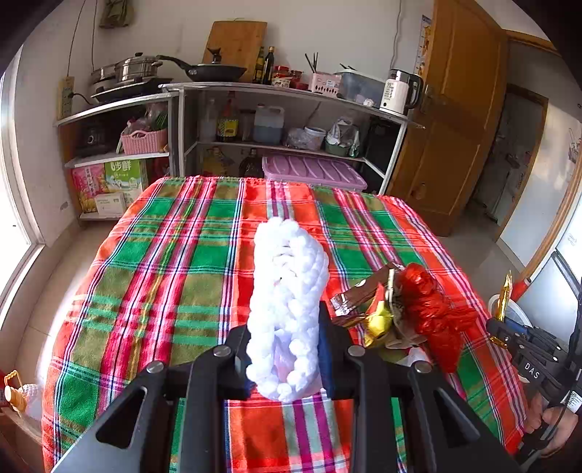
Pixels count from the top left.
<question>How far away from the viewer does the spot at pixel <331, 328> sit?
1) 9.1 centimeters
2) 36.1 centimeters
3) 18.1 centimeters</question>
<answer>1</answer>
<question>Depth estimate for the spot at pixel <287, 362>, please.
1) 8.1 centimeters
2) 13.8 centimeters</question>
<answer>1</answer>
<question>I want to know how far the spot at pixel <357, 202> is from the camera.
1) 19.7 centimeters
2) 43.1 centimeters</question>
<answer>2</answer>
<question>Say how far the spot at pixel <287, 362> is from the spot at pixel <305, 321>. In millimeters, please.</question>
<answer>18 millimeters</answer>
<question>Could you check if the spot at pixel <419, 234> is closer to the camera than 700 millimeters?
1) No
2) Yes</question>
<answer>2</answer>
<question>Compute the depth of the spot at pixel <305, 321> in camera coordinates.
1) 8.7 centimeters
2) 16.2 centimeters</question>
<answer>1</answer>
